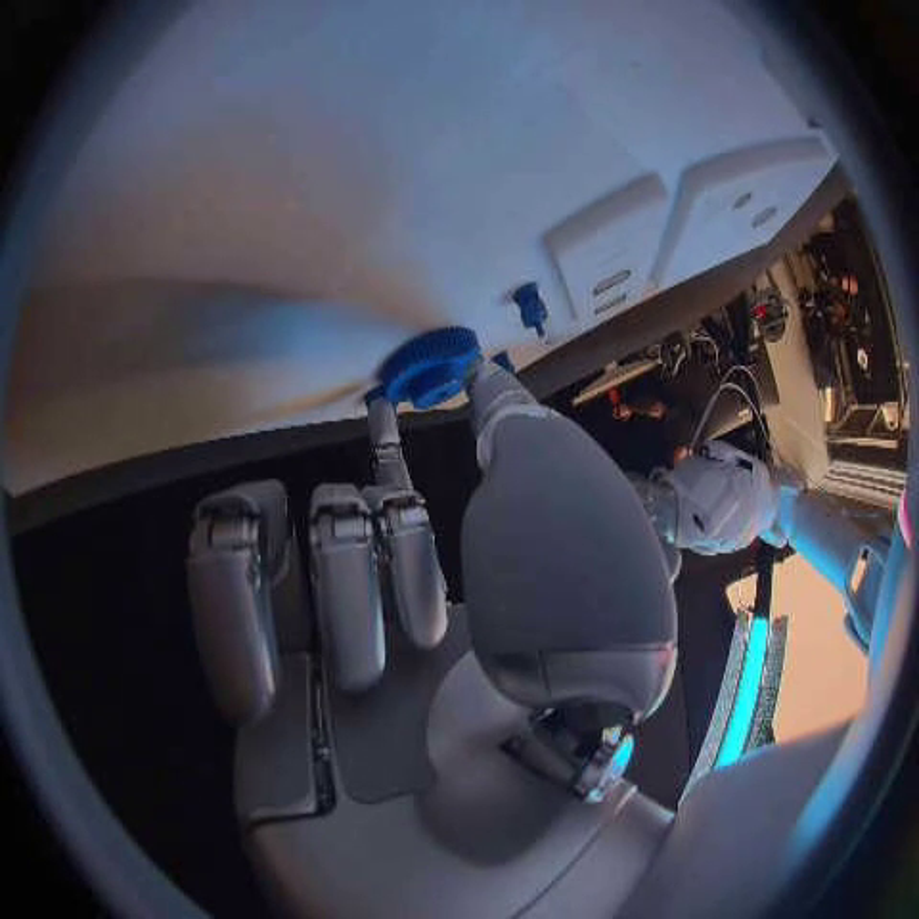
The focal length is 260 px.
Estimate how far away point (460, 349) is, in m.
0.127
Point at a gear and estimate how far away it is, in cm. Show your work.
Position in the image: (429, 366)
Opposite edges: (383, 392), (477, 345)
Size in pixels = sqrt((477 - 383)^2 + (392 - 345)^2) = 105 px
Actual size: about 5.6 cm
Distance from the camera = focal length * actual size / size in pixels = 260 * 5.6 / 105 = 13.9 cm
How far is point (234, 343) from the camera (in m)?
0.063
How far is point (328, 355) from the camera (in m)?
0.101
